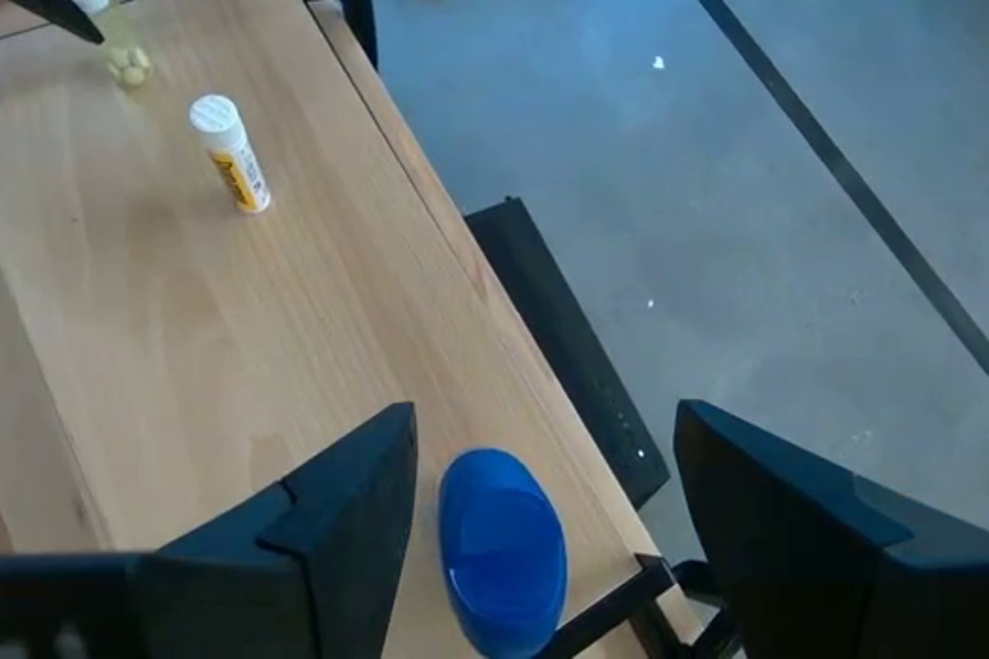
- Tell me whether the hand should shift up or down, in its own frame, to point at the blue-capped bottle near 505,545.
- down
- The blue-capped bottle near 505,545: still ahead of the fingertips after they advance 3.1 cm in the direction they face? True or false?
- true
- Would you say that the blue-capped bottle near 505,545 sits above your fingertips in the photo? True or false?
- false
